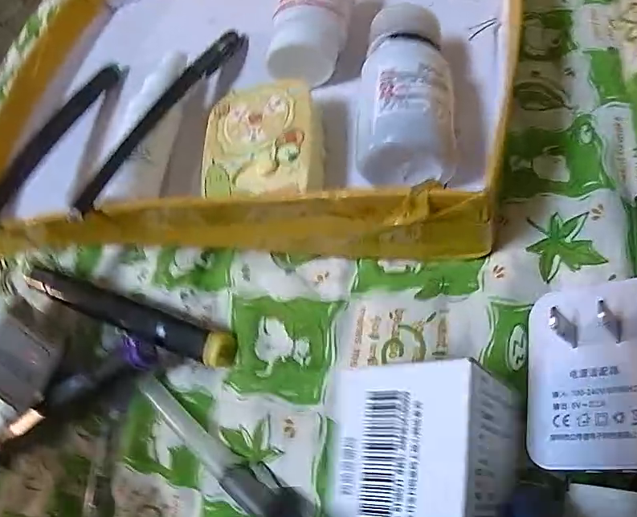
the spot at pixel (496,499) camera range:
10 cm
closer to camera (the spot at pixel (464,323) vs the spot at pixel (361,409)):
The spot at pixel (361,409)
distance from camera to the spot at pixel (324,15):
20 cm
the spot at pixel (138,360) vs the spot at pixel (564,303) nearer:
The spot at pixel (564,303)
